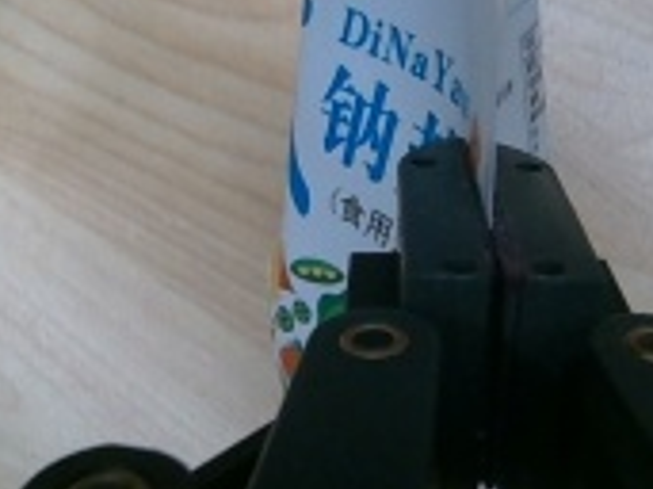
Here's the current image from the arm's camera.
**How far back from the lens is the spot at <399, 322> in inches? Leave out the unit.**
3.0

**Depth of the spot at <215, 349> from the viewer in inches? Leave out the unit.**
8.8

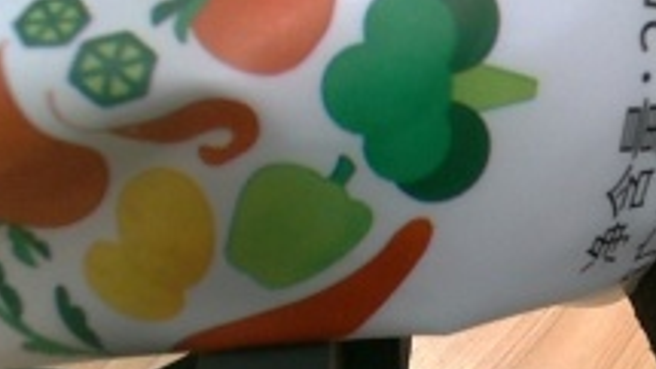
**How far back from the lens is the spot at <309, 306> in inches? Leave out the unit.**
2.5

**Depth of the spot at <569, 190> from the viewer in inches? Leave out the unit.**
2.3

